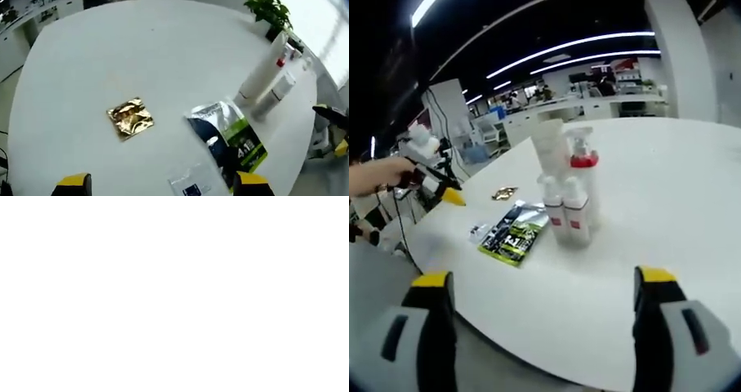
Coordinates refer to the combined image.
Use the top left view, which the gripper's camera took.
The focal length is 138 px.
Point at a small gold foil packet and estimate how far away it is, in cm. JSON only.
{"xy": [130, 118], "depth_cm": 22.3}
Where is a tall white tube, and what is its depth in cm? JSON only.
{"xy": [262, 70], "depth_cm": 17.2}
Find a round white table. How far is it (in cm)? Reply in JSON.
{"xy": [132, 41], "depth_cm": 34.7}
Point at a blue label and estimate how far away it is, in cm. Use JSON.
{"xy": [191, 185], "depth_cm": 17.8}
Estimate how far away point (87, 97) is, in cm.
23.8
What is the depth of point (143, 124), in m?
0.220
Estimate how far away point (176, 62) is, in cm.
31.0
